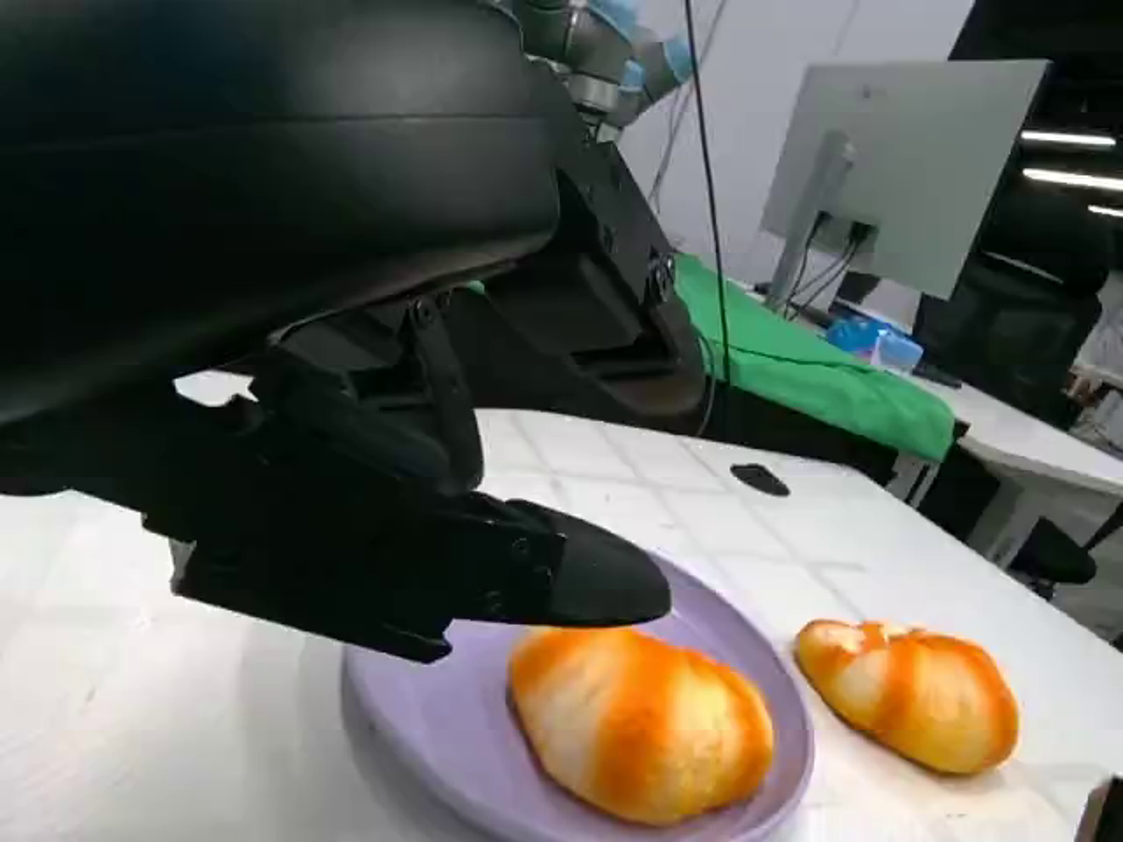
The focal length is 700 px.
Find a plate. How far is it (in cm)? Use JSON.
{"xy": [432, 720], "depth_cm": 25.4}
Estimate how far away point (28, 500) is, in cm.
30.4
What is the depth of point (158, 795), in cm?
20.3
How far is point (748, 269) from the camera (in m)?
1.991
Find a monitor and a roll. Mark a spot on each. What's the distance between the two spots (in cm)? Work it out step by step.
Monitor: pixel (897, 169), depth ≈ 112.9 cm
Roll: pixel (641, 723), depth ≈ 23.5 cm
Gap in the image plane ≈ 73.4 cm
Depth gap = 112.9 − 23.5 = 89.4 cm
Total distance = √(gap in the image plane² + depth gap²) = √(73.4² + 89.4²) = 115.7 cm
